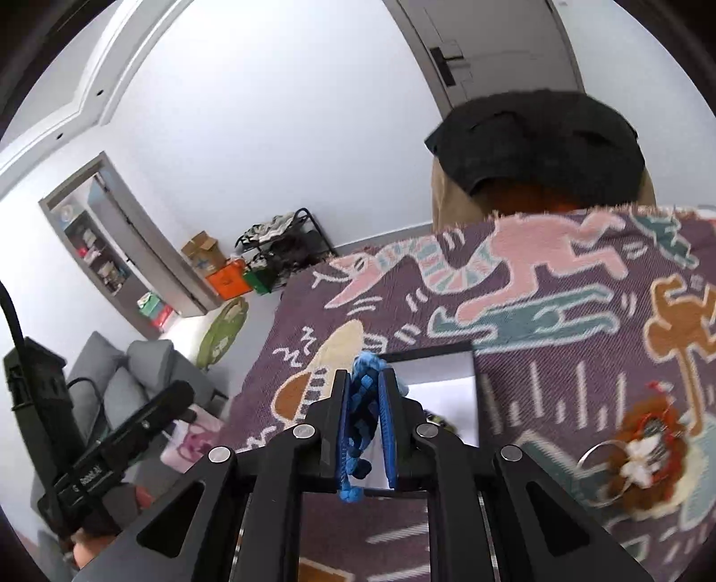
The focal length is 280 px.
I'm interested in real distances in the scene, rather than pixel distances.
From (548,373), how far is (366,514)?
203 millimetres

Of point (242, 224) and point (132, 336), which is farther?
point (132, 336)

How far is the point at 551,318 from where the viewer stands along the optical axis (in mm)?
236

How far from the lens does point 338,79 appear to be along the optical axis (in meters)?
1.09

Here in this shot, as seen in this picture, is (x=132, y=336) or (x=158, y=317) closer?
(x=132, y=336)

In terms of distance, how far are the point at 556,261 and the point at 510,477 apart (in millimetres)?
317

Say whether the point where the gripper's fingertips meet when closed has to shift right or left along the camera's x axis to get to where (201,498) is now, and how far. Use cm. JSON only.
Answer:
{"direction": "left", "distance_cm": 4.0}

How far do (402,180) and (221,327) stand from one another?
1894 millimetres

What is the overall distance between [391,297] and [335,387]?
0.27m

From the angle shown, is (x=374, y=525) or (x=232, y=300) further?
(x=232, y=300)

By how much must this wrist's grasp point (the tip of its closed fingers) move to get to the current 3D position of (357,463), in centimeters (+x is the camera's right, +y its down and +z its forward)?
(-0.3, 3.4, -1.8)

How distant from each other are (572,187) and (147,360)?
192.0cm

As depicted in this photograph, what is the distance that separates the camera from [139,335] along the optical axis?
2572 mm

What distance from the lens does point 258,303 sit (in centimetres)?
218.1

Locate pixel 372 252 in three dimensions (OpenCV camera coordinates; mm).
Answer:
(15, -87, 424)

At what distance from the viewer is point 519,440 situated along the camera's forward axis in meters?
0.18

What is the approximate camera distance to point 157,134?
1373 millimetres

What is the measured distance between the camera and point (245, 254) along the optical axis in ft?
6.38

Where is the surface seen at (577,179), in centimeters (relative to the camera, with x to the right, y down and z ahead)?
(39.8, -23.8, 35.4)

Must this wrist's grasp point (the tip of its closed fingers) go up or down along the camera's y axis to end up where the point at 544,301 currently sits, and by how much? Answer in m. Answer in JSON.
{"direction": "up", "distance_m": 0.044}

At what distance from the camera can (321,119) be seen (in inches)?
50.89

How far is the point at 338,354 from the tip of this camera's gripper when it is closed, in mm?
212

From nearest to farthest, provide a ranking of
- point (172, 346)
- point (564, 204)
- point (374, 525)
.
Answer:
point (374, 525)
point (564, 204)
point (172, 346)

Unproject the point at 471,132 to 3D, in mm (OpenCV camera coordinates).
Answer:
(211, -339, 423)

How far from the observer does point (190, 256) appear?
86.09 inches

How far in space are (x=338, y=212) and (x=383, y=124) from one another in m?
0.68

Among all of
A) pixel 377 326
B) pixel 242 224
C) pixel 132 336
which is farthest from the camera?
pixel 132 336
